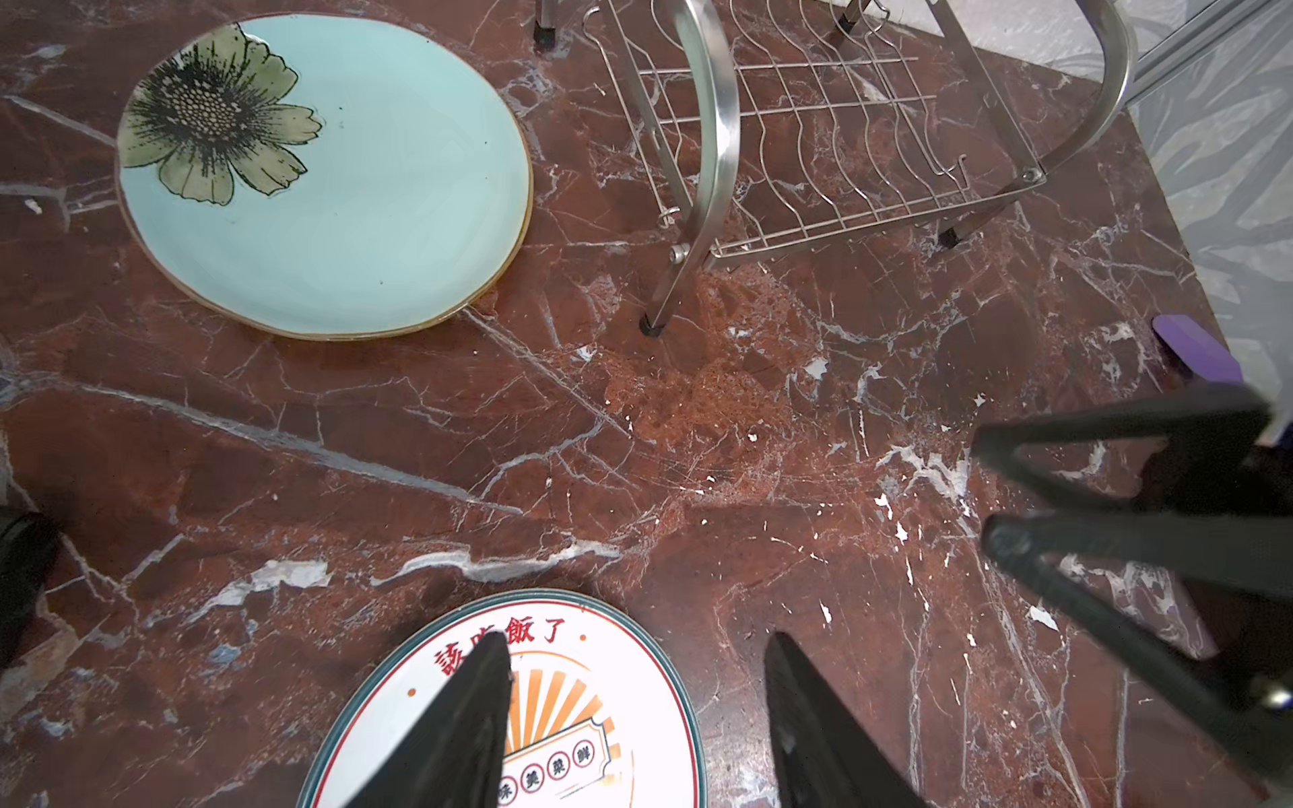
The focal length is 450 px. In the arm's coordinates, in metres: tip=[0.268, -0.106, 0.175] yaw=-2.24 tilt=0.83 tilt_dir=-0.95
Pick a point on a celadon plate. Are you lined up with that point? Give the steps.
Celadon plate: at (325, 180)
Spot straight below the gripper: (553, 605)
Error right in the picture: about -0.143 m
Error up in the picture: about 0.217 m
Picture right, in the arm's axes = (cos(yaw), sin(yaw)) = (cos(-2.24), sin(-2.24)) = (-0.620, -0.784)
Picture up, in the arm's axes = (-sin(yaw), cos(yaw)) = (0.784, -0.620)
Move = error right * picture right + error up * picture up = -0.143 * (-0.620, -0.784) + 0.217 * (0.784, -0.620) = (0.259, -0.022) m
New position = tip + move = (0.268, -0.106) + (0.259, -0.022) = (0.527, -0.128) m
Distance to move = sqrt(0.259^2 + (-0.022)^2) = 0.260 m
Lined up (within 0.02 m)? 0.260 >= 0.02, so no
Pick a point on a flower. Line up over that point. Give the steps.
Flower: at (209, 119)
Spot straight below the gripper: (553, 605)
Error right in the picture: about -0.202 m
Error up in the picture: about 0.237 m
Picture right, in the arm's axes = (cos(yaw), sin(yaw)) = (cos(-2.24), sin(-2.24)) = (-0.620, -0.784)
Picture up, in the arm's axes = (-sin(yaw), cos(yaw)) = (0.784, -0.620)
Move = error right * picture right + error up * picture up = -0.202 * (-0.620, -0.784) + 0.237 * (0.784, -0.620) = (0.311, 0.011) m
New position = tip + move = (0.268, -0.106) + (0.311, 0.011) = (0.579, -0.095) m
Distance to move = sqrt(0.311^2 + 0.011^2) = 0.311 m
Lined up before the move (within 0.02 m)? 0.311 >= 0.02, so no
